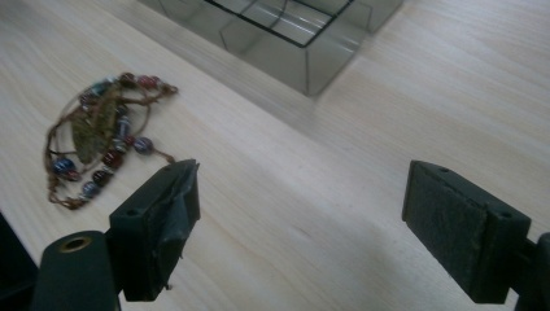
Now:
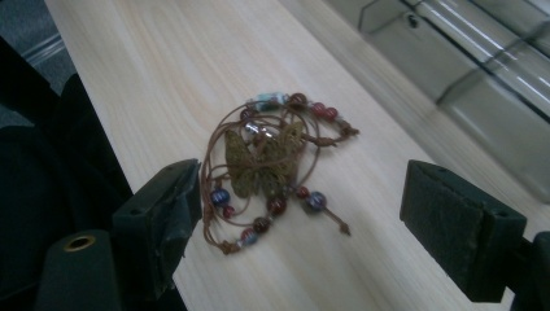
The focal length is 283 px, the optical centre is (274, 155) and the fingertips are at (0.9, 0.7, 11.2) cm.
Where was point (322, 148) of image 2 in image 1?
[150, 107]
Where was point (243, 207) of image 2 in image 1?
[87, 170]
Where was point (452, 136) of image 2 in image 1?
[251, 74]
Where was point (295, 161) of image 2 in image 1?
[120, 120]
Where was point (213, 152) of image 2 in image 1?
[61, 136]
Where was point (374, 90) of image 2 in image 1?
[191, 58]
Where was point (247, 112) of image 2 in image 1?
[85, 97]
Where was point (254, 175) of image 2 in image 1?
[90, 140]
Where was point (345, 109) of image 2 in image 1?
[168, 76]
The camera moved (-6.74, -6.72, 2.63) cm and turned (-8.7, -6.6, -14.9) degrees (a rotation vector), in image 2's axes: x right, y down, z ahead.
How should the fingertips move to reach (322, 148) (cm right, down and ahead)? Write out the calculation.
Match in image 1: (150, 107)
Lens distortion: small
Corrected for the turn = (150, 107) rotated by (8.7, 6.6, 14.9) degrees = (204, 38)
Disparity in x = 204 − 322 = -118 px
Pixels from centre = 204 − 274 = -70 px
Depth = (focal length × move right − pixels from centre × move ahead) / disparity = (283 × (-6.74) − (-70) × 2.63) / (-118) = (-1907.42 − (-184.1)) / (-118) = -1723.32 / (-118) = 14.6 cm
Right of the camera = (x − centre x) × depth / focal length = (322 − 274) × 14.6 / 283 = 2.5 cm
Down from the camera = (y − centre y) × depth / focal length = (148 − 155) × 14.6 / 283 = -0.4 cm
Offset = (right, down, depth) − fingertips = (2.5, -0.4, 14.6) − (0.9, 0.7, 11.2) = (1.6, -1.1, 3.4) cm
Between the fingers? no
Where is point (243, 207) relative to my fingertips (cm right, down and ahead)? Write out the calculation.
Match in image 1: (87, 170)
Lens distortion: small
Corrected for the turn = (87, 170) rotated by (8.7, 6.6, 14.9) degrees = (136, 86)
Disparity in y = 86 − 207 = -121 px
Pixels from centre = 86 − 155 = -69 px
Depth = (focal length × move down − pixels from centre × move ahead) / disparity = (283 × (-6.72) − (-69) × 2.63) / (-121) = (-1901.76 − (-181.47)) / (-121) = -1720.29 / (-121) = 14.2 cm
Right of the camera = (x − centre x) × depth / focal length = (243 − 274) × 14.2 / 283 = -1.6 cm
Down from the camera = (y − centre y) × depth / focal length = (207 − 155) × 14.2 / 283 = 2.6 cm
Offset = (right, down, depth) − fingertips = (-1.6, 2.6, 14.2) − (0.9, 0.7, 11.2) = (-2.5, 1.9, 3.0) cm
Between the fingers? no
